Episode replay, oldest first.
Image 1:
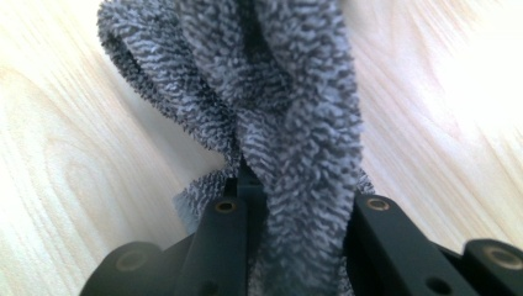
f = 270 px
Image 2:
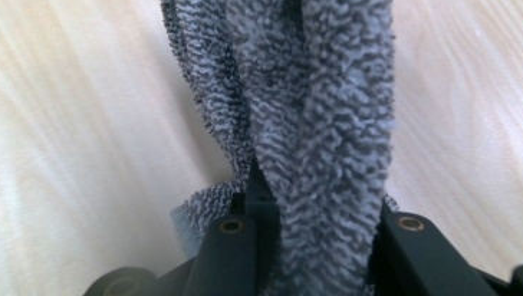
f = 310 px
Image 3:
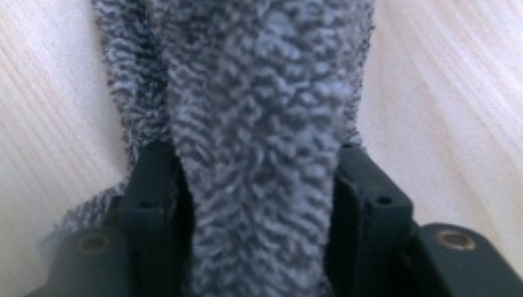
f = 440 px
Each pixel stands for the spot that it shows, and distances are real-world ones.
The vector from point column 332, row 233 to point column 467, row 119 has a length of 82mm.
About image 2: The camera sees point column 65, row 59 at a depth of 135mm.
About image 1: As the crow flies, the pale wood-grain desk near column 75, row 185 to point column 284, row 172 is 96mm.
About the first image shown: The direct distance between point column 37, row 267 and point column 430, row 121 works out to 194mm.
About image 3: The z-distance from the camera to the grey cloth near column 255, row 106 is 69mm.
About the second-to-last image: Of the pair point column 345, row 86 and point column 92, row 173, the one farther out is point column 92, row 173.
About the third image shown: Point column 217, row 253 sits 74mm from the camera.
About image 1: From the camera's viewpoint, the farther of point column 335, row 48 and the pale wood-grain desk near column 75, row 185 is the pale wood-grain desk near column 75, row 185.
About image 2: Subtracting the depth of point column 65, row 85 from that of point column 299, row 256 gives -60mm.
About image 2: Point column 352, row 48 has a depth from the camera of 63mm.
